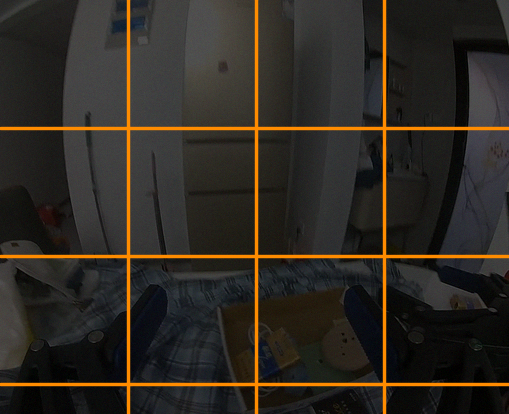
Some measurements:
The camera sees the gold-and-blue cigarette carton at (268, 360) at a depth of 248 mm.
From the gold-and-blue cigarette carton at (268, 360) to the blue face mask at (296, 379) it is 43 mm.
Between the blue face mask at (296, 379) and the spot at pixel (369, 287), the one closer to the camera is the blue face mask at (296, 379).
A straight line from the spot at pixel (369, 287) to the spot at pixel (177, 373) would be 395 mm long.
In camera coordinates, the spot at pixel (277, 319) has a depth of 374 mm.
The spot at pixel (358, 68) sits 1164 mm from the camera.
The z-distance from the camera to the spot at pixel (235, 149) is 1102 mm.
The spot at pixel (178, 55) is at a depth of 1281 mm.
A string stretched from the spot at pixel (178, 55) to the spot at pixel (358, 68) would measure 1134 mm.
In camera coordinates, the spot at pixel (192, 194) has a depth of 1128 mm.
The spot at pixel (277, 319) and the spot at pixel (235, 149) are 874 mm apart.
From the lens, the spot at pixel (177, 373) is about 260 mm away.
